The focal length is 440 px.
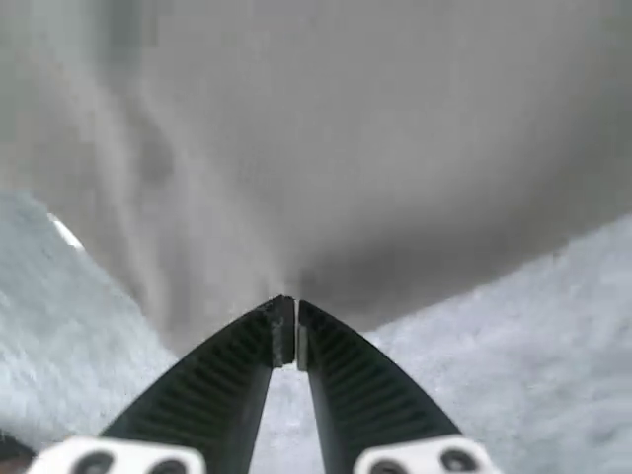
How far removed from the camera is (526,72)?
117mm

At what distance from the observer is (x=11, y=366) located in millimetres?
202

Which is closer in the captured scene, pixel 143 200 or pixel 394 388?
pixel 394 388

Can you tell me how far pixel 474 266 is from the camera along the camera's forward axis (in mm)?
154

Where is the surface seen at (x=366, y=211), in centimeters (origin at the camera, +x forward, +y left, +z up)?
(14.5, -1.3, 0.8)

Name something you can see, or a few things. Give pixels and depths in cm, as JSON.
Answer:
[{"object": "shirt", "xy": [346, 148], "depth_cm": 13.3}]

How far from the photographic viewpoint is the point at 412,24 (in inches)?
4.42

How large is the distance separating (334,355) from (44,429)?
200 mm

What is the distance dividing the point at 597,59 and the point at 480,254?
65mm

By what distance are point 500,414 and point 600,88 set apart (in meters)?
0.141

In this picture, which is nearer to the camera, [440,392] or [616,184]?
[616,184]

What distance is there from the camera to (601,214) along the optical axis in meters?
0.139

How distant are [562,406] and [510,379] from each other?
2.9cm

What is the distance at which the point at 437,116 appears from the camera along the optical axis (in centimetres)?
12.5

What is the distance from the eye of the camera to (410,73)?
0.391 ft

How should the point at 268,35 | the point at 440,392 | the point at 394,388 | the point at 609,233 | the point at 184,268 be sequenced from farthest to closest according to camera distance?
the point at 440,392 > the point at 184,268 > the point at 609,233 > the point at 268,35 > the point at 394,388

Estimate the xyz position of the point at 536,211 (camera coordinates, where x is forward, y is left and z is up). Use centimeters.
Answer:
(14.0, -6.6, 0.8)

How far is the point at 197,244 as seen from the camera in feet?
0.514
